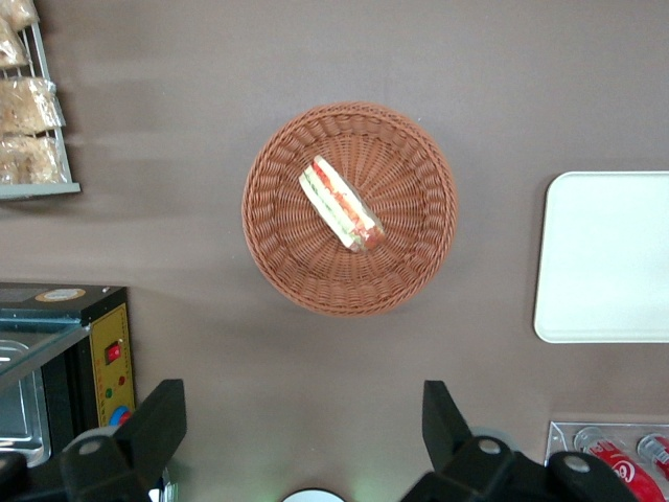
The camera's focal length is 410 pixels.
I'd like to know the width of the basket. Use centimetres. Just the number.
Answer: 29.3
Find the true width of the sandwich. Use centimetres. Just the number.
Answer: 5.1
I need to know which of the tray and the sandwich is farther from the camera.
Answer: tray
